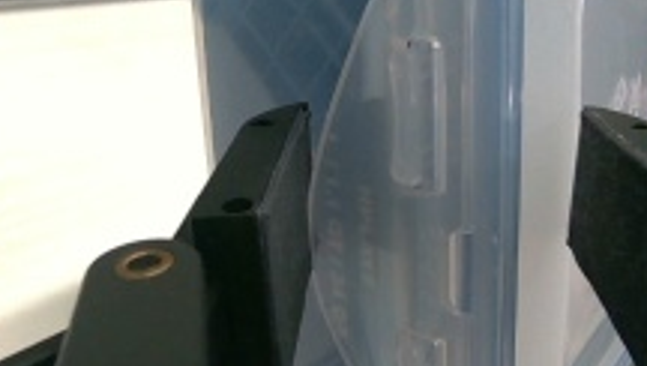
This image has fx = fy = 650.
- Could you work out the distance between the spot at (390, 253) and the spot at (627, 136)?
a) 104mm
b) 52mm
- b)
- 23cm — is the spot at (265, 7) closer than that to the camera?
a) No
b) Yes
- b)
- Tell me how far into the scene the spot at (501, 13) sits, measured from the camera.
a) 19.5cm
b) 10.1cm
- b)
